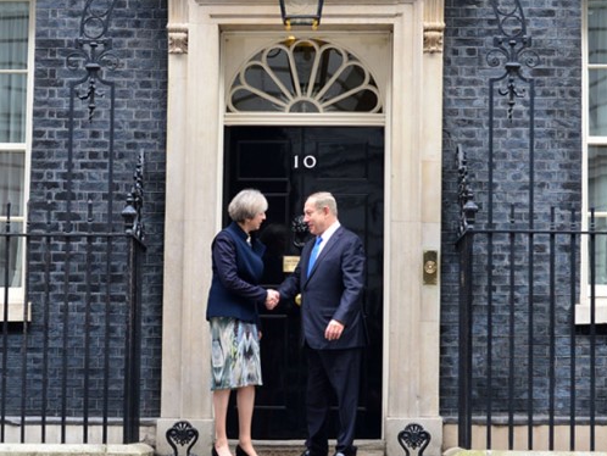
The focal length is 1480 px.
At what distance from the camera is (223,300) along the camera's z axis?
9.61m

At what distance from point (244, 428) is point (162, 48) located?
9.42 feet

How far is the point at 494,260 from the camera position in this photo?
34.3 ft

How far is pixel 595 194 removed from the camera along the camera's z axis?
35.5 ft

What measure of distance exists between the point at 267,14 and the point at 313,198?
63.3 inches

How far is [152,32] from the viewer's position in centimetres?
1070

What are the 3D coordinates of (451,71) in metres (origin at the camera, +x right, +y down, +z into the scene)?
(1.06, -1.12, 10.59)

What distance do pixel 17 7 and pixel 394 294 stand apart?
3504 mm

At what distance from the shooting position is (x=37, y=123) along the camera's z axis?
10690 millimetres

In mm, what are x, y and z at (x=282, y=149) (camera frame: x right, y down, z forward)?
(-156, -574, 10827)

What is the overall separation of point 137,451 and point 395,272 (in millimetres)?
2275

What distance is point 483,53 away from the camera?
1061 centimetres

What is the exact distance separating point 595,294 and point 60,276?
376 cm

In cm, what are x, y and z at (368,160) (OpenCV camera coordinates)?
(47, -49, 1079)

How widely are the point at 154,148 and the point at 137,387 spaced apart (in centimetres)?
181

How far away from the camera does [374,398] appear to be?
10731 millimetres

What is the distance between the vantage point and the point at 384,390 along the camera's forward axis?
10.6m

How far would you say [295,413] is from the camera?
35.3 ft
